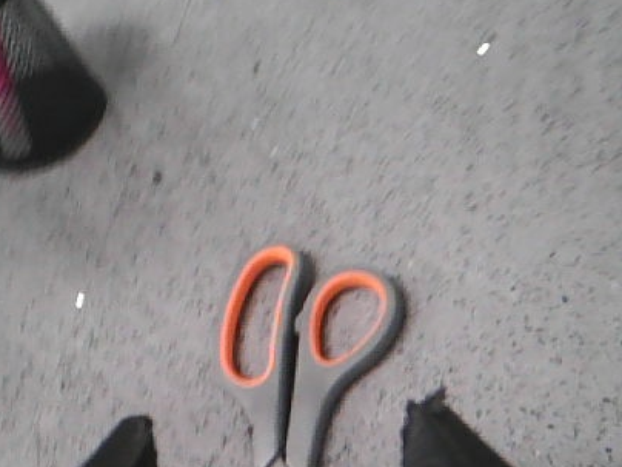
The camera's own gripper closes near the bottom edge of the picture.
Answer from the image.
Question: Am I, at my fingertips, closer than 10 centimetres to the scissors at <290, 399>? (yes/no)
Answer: No.

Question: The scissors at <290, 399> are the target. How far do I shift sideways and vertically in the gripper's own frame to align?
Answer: Right 0.4 centimetres / down 8.8 centimetres.

